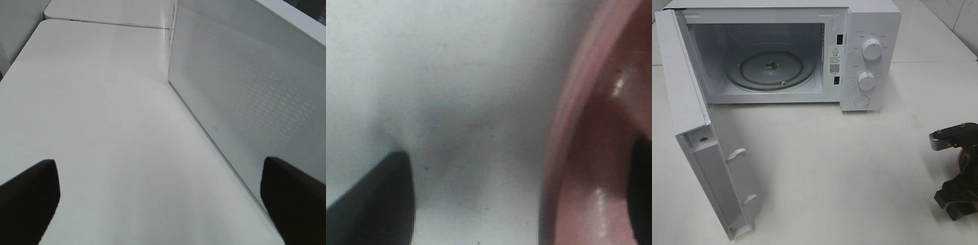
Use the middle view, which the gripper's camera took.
[request] Tell me the sideways distance I'd have to cover to line up with the pink plate at (564,117). (Unit: centimeters) Return JSON. Use signs: + is right.
[reply] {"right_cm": 1.2}
[request] In this camera frame, is the pink plate at (564,117) above or below where the gripper is pointing, i.e. should it move up or down? Return JSON.
[reply] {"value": "up"}
[request] How far from the camera would you say the pink plate at (564,117) is in centimeters? Return JSON.
[reply] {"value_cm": 10.5}
